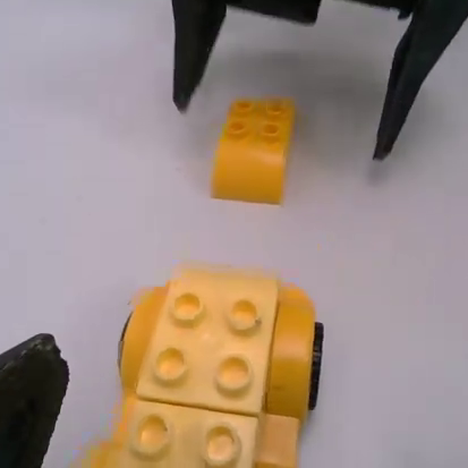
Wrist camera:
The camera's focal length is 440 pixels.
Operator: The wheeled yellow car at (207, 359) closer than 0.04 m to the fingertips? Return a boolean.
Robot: True
